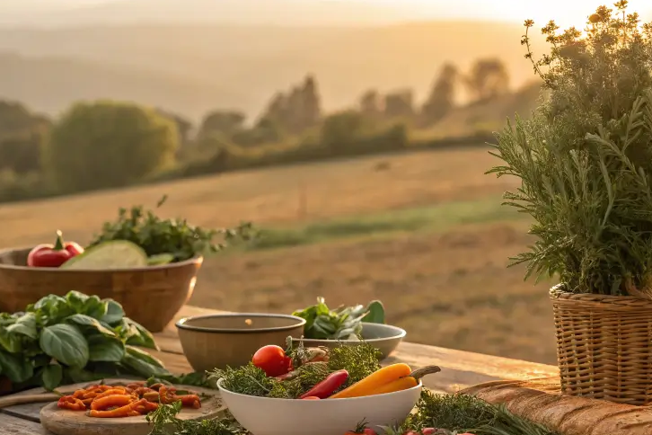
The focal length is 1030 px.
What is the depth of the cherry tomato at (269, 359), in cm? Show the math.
Opposite edges: (251, 361), (291, 361)
Actual size ≈ 8.0 cm
Size in the image = 291 − 251 = 40 px
Depth = focal length × actual size / size in the image = 1030 × 8.0 / 40 = 206.0 cm
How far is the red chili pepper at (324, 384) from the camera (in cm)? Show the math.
Opposite edges: (305, 398), (345, 370)
Actual size ≈ 8.8 cm
Size in the image = √((345 − 305)² + (398 − 370)²) = 49 px
Depth = focal length × actual size / size in the image = 1030 × 8.8 / 49 = 185.0 cm
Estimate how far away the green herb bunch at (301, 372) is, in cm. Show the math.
Opposite edges: (211, 373), (380, 368)
Actual size ≈ 31.5 cm
Size in the image = √((380 − 211)² + (373 − 368)²) = 169 px
Depth = focal length × actual size / size in the image = 1030 × 31.5 / 169 = 192.0 cm
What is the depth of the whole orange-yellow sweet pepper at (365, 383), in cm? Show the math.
Opposite edges: (333, 398), (405, 363)
Actual size ≈ 14.3 cm
Size in the image = √((405 − 333)² + (398 − 363)²) = 80 px
Depth = focal length × actual size / size in the image = 1030 × 14.3 / 80 = 184.1 cm
